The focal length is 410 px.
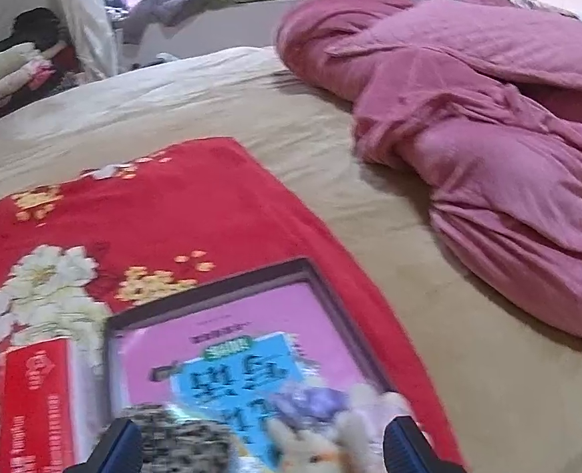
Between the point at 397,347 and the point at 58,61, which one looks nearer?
the point at 397,347

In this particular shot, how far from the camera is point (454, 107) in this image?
0.493 m

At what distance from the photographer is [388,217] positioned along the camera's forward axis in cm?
54.7

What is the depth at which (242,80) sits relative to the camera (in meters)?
1.221

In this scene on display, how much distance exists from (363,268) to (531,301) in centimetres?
19.1

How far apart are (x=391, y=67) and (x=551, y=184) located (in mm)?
402

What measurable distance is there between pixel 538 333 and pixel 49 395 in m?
0.455

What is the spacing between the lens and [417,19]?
0.817m

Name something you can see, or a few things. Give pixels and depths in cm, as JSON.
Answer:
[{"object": "beige bed", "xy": [504, 383], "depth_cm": 32.3}]

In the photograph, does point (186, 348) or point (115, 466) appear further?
point (186, 348)

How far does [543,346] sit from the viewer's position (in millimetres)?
352

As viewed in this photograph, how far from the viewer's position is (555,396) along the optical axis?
30.5 cm

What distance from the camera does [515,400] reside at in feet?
1.007

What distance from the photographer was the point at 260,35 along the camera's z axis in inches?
110.08

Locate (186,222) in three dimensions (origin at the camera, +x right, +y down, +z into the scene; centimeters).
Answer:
(-14.5, -2.1, 56.1)

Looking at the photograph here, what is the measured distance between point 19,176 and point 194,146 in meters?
0.475

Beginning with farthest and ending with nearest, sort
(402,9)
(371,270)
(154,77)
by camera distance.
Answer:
(154,77) > (402,9) > (371,270)

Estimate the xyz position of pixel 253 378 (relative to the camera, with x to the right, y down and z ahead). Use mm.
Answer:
(-32, 124, 342)
